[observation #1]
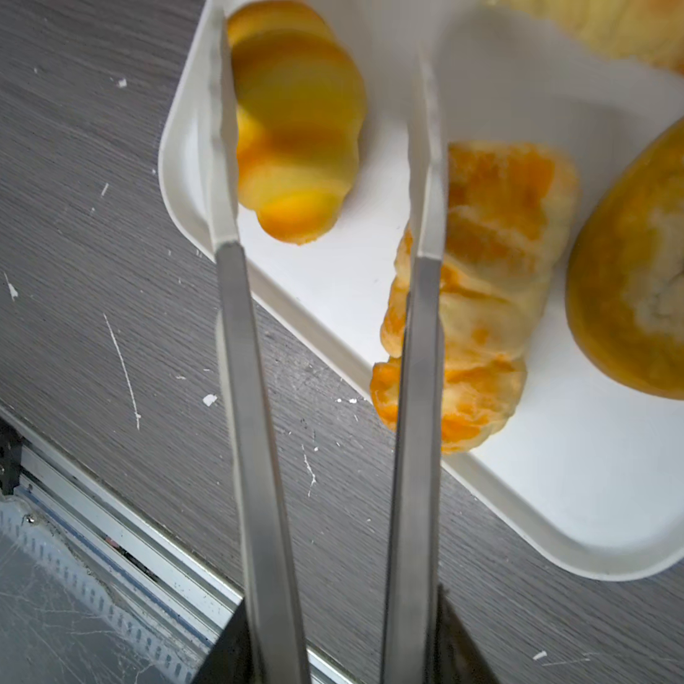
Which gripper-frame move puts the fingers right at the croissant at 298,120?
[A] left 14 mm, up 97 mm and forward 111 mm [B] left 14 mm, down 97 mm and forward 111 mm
[A]
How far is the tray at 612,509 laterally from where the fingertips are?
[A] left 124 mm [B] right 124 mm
[B]
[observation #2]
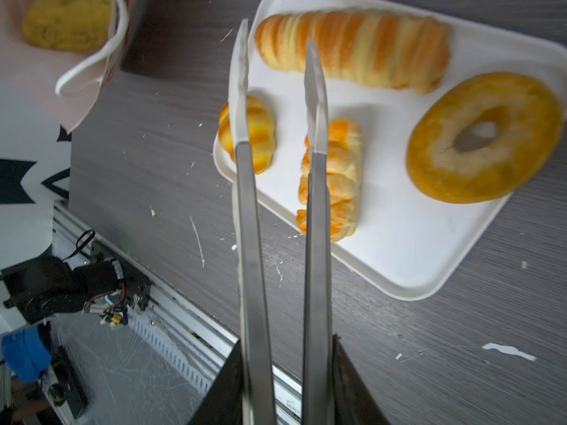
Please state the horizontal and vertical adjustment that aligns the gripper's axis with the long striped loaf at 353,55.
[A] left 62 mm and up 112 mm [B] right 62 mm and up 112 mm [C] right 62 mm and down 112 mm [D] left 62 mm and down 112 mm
[B]
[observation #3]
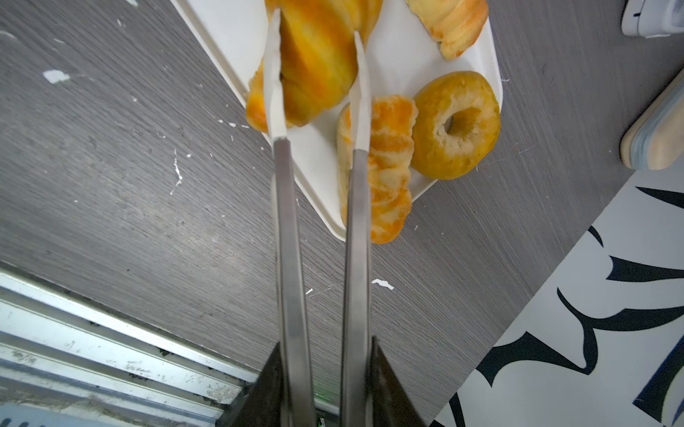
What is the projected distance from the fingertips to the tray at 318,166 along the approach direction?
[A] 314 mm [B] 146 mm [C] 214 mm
[B]
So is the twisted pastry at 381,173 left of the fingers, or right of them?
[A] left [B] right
[B]
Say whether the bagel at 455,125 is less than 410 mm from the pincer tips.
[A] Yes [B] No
[A]
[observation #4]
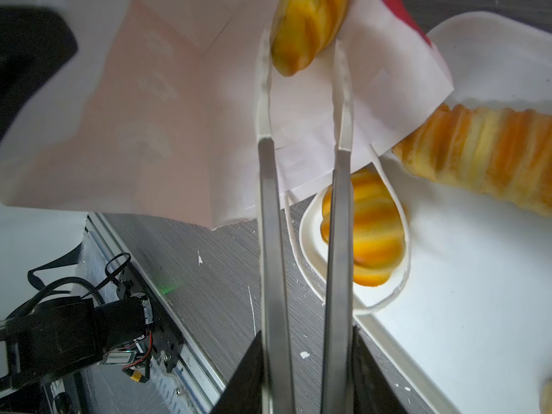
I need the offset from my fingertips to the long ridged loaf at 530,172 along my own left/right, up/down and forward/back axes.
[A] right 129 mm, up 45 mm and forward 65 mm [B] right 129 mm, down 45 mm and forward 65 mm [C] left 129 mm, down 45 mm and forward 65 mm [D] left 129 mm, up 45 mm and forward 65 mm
[A]
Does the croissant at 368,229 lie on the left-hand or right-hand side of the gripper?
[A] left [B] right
[B]
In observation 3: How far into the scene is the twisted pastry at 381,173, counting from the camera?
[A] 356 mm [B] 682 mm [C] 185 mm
[C]
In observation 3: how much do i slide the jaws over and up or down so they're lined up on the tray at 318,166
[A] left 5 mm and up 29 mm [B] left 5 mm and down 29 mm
[A]
